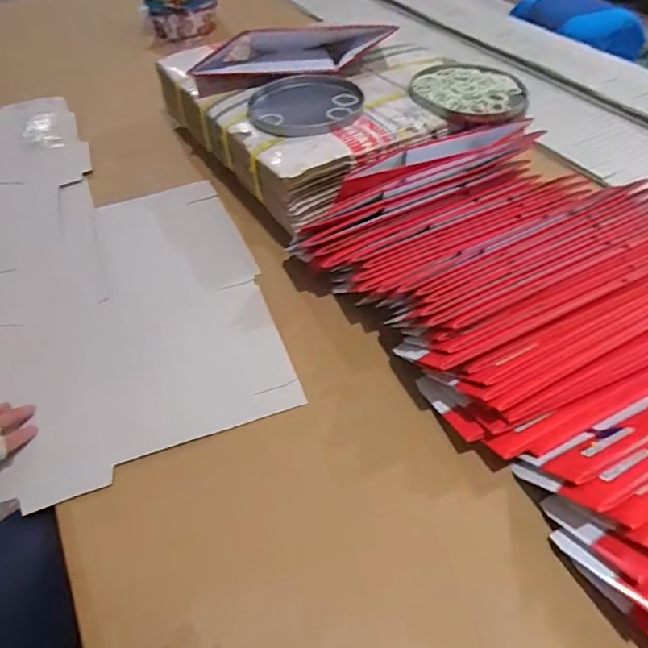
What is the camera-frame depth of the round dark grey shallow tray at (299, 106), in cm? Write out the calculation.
Opposite edges: (247, 111), (364, 100)
Actual size across the view ~ 17.3 cm
Size in the image = sqrt((364 - 247)**2 + (111 - 100)**2) = 118 px
Focal length ~ 520 px
Depth = focal length * actual size / size in the image = 520 * 17.3 / 118 = 76.2 cm
